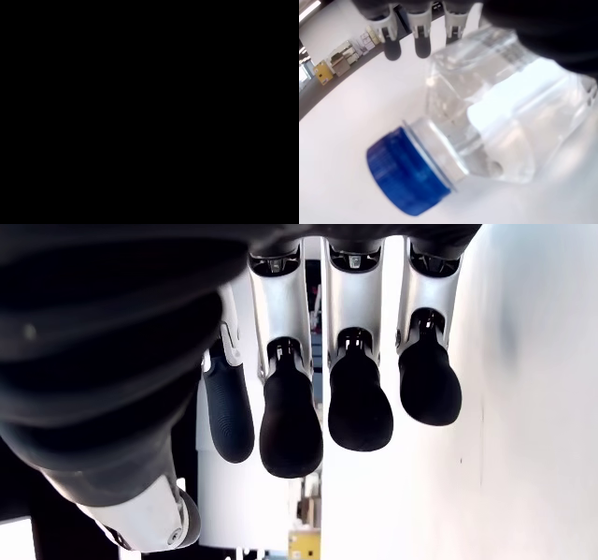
the spot at pixel (332, 14) distance from viewpoint: 467cm
camera-nearest of the spot at pixel (312, 111) and the spot at pixel (341, 21): the spot at pixel (312, 111)
